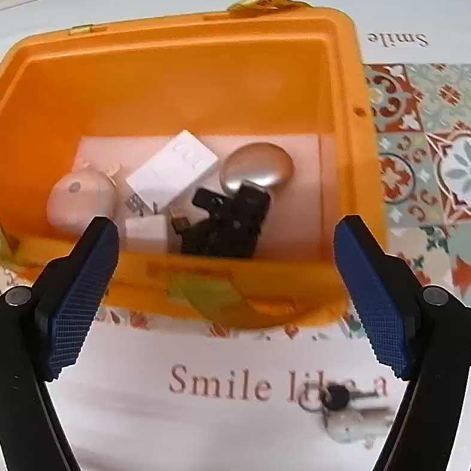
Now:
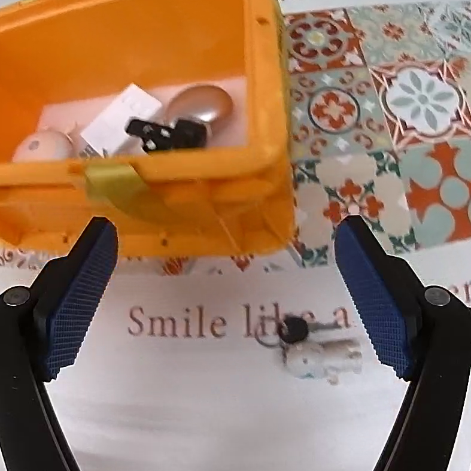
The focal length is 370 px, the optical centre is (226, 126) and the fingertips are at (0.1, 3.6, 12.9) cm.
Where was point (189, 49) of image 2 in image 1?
[252, 103]
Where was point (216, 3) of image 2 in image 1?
[292, 63]
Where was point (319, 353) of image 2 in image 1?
[359, 421]
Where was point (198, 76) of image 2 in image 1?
[257, 130]
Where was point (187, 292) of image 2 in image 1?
[233, 355]
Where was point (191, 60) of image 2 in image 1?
[253, 113]
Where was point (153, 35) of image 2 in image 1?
[217, 86]
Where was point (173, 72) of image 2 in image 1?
[230, 123]
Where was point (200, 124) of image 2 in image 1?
[264, 192]
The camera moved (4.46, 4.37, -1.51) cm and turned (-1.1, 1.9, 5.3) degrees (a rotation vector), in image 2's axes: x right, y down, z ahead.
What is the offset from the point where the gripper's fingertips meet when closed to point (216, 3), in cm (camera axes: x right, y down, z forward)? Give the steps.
Match in image 1: (292, 63)
Lens distortion: small
Corrected for the turn = (292, 63) rotated by (1.1, -1.9, -5.3) degrees = (273, 51)
Shift in x = 273 - 216 = 57 px
Pixels from centre = 273 - 226 = 47 px
Depth = (focal length · move right - pixels from centre · move ahead) / shift = (370 · 4.46 - 47 · (-1.51)) / 57 = (1650.2 - (-70.97)) / 57 = 1721.17 / 57 = 30.2 cm
Right of the camera ≈ -0.8 cm
Down from the camera ≈ -10.4 cm
From the fingertips = (right, down, depth) - fingertips = (-0.8, -10.4, 30.2) - (0.1, 3.6, 12.9) = (-0.9, -14.0, 17.3) cm
Between the fingers? no
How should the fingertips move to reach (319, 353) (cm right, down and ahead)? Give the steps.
Match in image 1: (359, 421)
Lens distortion: too large to triangulate
Depth by eye ≈ 20.7 cm
Right of the camera ≈ 6.2 cm
Down from the camera ≈ 15.1 cm
From the fingertips = (right, down, depth) - fingertips = (6.2, 15.1, 20.7) - (0.1, 3.6, 12.9) = (6.1, 11.5, 7.8) cm
Between the fingers? no
